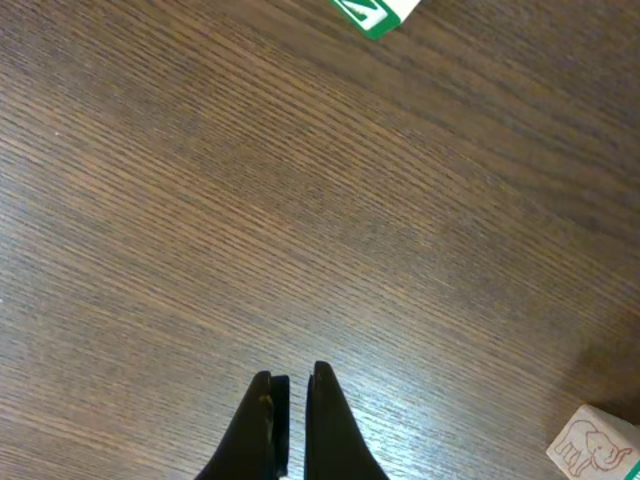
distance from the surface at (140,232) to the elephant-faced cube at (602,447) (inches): 8.1
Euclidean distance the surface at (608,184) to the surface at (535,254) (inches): 1.5
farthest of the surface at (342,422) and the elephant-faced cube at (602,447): elephant-faced cube at (602,447)
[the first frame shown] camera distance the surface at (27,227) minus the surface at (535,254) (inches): -1.4
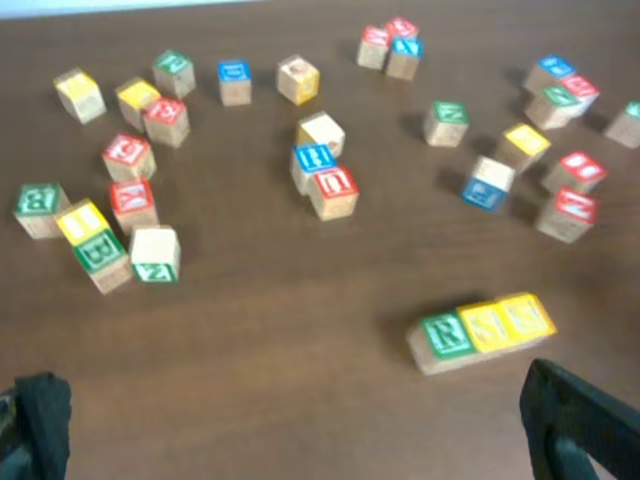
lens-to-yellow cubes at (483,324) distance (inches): 12.3
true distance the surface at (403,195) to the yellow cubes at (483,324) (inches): 5.7
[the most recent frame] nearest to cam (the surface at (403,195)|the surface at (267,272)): surface at (267,272)
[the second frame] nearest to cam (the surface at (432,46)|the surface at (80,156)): surface at (80,156)
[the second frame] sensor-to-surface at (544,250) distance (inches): 15.5
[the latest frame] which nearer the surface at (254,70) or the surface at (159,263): surface at (159,263)
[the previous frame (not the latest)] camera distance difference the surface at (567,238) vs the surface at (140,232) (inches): 1.1
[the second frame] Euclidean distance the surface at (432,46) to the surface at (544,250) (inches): 11.8
